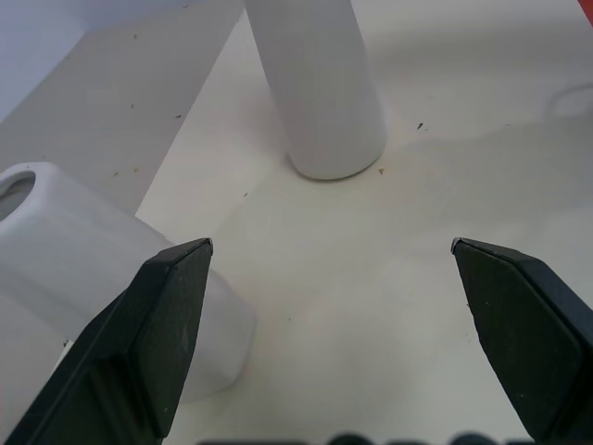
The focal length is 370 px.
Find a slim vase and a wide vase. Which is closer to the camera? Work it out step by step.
Slim vase: pixel (93, 278), depth ≈ 13.9 cm
Wide vase: pixel (320, 93), depth ≈ 22.9 cm
Compare the depths: 13.9 < 22.9
Closer to the camera: slim vase
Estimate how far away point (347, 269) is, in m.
0.23
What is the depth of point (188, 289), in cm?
8.6
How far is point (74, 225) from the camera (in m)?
0.13
